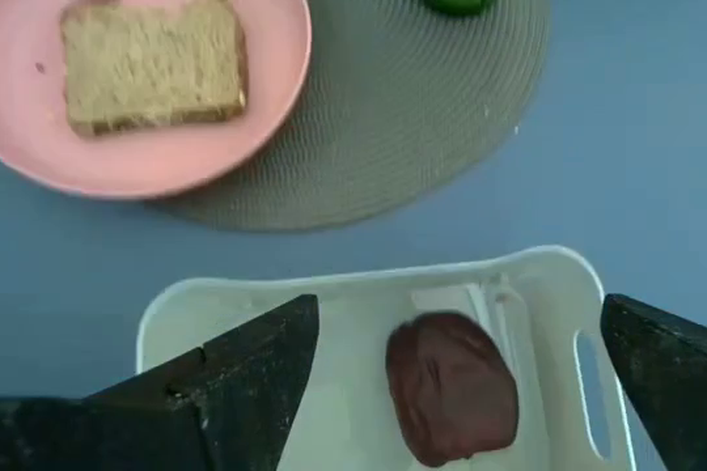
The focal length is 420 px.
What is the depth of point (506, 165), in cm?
27.6
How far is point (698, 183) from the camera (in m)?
0.29
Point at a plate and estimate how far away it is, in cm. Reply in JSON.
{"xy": [152, 162], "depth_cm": 24.8}
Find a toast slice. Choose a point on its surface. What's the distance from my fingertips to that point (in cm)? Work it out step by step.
Where the fingertips would meet: at (458, 310), depth ≈ 10.9 cm
Toast slice: at (156, 59), depth ≈ 25.1 cm
Ahead = object depth − fingertip depth = 25.1 − 10.9 = 14.2 cm
Right of the fingertips ≈ -16.8 cm
Down from the fingertips ≈ -12.6 cm
Total distance = √(ahead² + right² + down²) = √(14.2² + (-16.8)² + (-12.6)²) = 25.4 cm
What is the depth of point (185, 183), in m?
0.23
